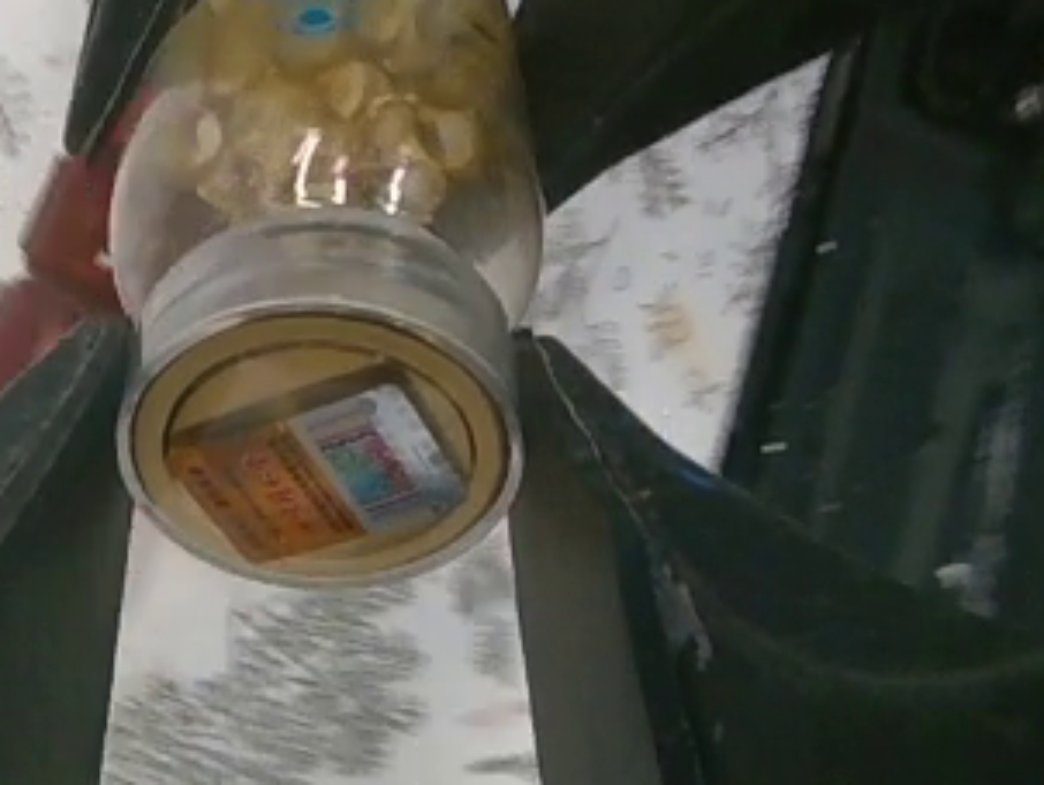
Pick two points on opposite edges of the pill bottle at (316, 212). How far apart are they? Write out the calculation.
Physical size ≈ 4.9 cm
Endpoints: (112, 212), (541, 212)
Size in the image = 541 - 112 = 429 px
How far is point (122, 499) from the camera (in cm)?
13.3
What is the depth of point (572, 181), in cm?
17.7
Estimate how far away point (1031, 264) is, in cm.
36.1
